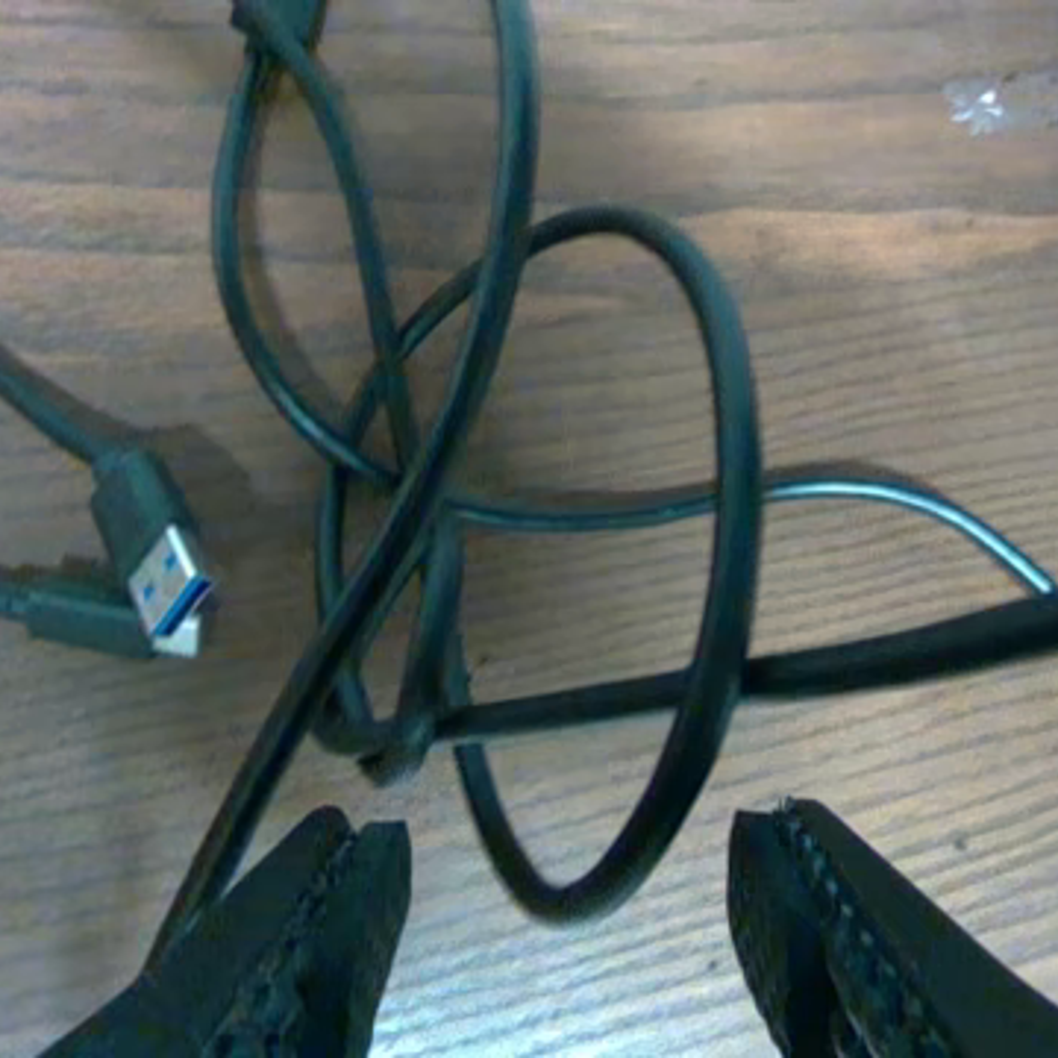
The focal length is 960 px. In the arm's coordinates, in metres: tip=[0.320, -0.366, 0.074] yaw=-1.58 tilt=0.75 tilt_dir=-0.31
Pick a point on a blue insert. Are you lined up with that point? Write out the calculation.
Blue insert: pixel (183, 603)
Going straight down, the gripper lands at: (443, 827)
Offset right in the picture ≈ -0.046 m
Offset up in the picture ≈ 0.036 m
Picture right, in the arm's axes = (cos(yaw), sin(yaw)) = (cos(-1.58), sin(-1.58)) = (-0.009, -1.000)
Picture up, in the arm's axes = (-sin(yaw), cos(yaw)) = (1.000, -0.009)
Move = offset right × picture right + offset up × picture up = -0.046 × (-0.009, -1.000) + 0.036 × (1.000, -0.009) = (0.036, 0.046) m
Target = tip + move = (0.320, -0.366) + (0.036, 0.046) = (0.356, -0.320) m
Distance to move = √(0.036² + 0.046²) = 0.058 m
Lined up (within 0.02 m)? 0.058 ≥ 0.02, so no
